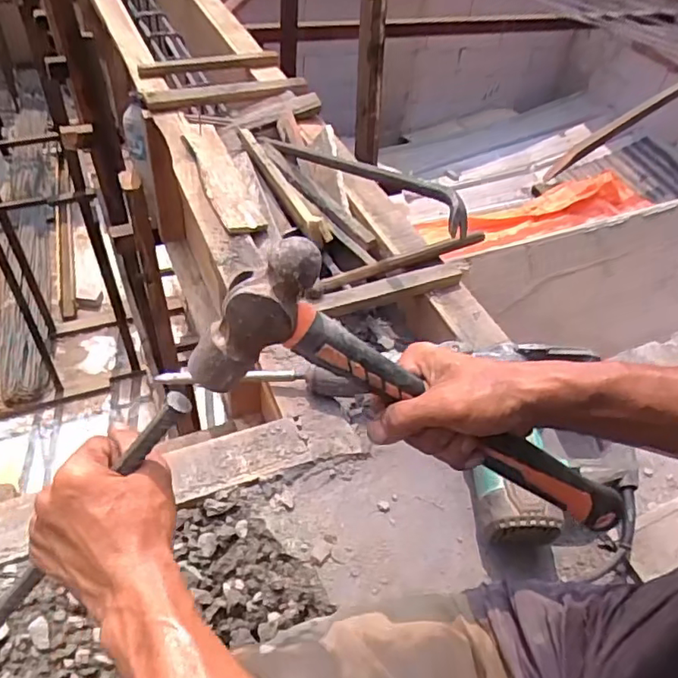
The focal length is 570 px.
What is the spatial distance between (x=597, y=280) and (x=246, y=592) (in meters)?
0.903

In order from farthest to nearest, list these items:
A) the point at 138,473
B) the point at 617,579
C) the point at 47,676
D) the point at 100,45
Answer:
1. the point at 100,45
2. the point at 617,579
3. the point at 47,676
4. the point at 138,473

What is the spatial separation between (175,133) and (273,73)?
0.309 metres

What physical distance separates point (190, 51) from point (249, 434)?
3.913 ft

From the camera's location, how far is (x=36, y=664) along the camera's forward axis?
0.506 metres

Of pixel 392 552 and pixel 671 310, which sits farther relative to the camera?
pixel 671 310

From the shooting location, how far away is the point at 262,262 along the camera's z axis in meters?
0.876

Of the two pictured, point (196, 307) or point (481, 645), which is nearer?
point (481, 645)

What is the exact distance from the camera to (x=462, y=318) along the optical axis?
31.63 inches

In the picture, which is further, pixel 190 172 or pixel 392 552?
pixel 190 172

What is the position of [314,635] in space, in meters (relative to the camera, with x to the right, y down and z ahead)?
(-0.019, 0.227, 0.435)

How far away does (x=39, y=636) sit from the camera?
1.685ft

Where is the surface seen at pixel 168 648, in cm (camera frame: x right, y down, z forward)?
(-9.2, 16.6, 30.5)

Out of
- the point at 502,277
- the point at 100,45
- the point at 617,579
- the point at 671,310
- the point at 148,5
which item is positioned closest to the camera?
the point at 617,579

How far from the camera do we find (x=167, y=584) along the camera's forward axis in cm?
33.9

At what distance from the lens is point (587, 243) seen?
1.096 meters

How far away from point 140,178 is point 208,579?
1050 mm

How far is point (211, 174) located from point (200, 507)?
0.594m

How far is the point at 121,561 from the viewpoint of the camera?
34.4cm

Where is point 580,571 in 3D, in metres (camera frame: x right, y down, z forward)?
(0.255, 0.245, 0.598)

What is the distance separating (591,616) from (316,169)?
808 millimetres

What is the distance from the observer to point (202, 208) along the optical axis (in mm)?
939

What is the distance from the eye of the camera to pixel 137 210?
140.1 centimetres
